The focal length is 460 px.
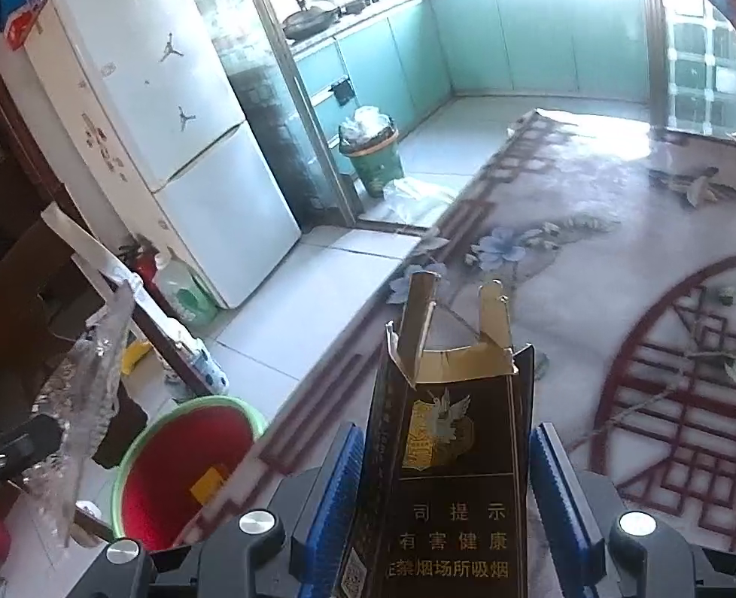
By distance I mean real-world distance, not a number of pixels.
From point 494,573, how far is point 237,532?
0.184 ft

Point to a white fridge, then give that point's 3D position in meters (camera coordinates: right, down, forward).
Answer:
(166, 116), at (-0.724, -0.634, 1.425)

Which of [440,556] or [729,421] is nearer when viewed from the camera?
[440,556]

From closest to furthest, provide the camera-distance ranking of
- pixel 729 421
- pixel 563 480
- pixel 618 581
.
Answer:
pixel 618 581, pixel 563 480, pixel 729 421

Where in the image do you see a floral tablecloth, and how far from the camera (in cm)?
[633,236], 38.8 cm

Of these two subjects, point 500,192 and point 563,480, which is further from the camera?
point 500,192

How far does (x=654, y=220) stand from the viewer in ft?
1.287

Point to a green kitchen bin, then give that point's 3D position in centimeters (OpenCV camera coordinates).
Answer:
(370,153), at (-0.2, -63.0, 194.8)

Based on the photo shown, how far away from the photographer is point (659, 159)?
1.504 feet

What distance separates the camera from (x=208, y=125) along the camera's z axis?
1.568m

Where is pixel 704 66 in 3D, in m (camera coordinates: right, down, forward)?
(0.739, -0.558, 0.752)

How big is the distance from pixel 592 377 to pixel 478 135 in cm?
221.0

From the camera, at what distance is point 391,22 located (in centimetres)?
217.0

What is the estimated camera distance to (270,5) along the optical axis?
1395 mm

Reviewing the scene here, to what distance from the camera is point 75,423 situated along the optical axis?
178 millimetres

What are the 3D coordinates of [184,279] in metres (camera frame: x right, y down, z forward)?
(-0.748, -0.084, 1.778)

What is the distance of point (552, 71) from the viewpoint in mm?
2275

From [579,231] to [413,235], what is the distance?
1.397 metres

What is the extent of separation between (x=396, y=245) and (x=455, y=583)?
1728 millimetres

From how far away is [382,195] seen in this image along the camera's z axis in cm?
205.2
